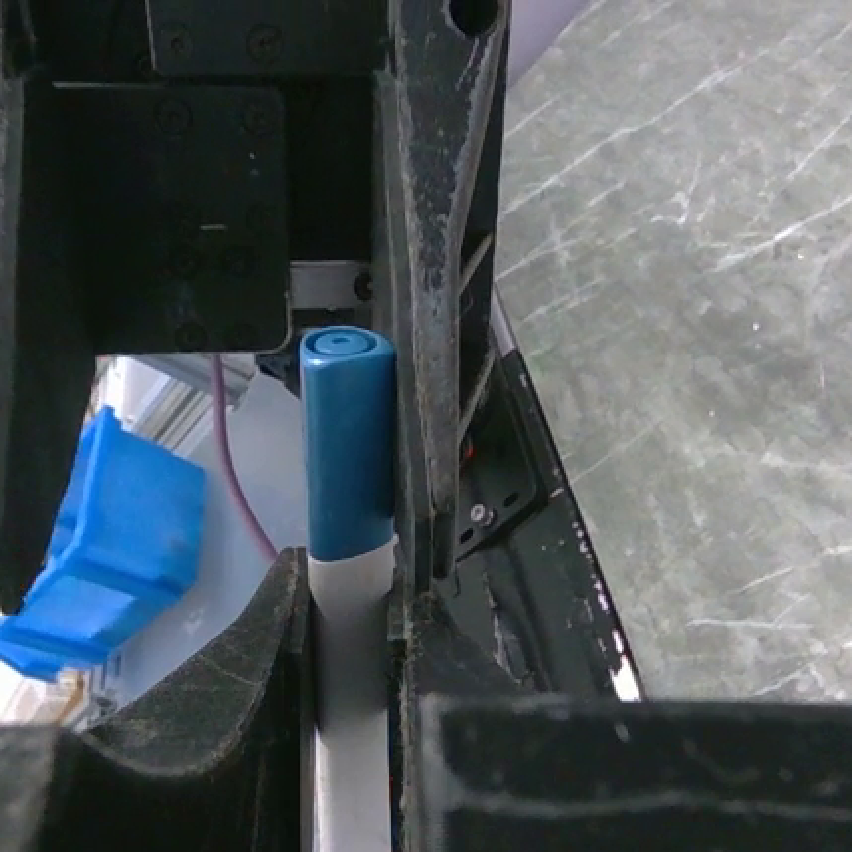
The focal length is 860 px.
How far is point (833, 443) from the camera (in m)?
0.34
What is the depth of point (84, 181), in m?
0.15
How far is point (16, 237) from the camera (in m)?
0.11
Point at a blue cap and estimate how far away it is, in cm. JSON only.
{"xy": [346, 354], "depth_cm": 10.7}
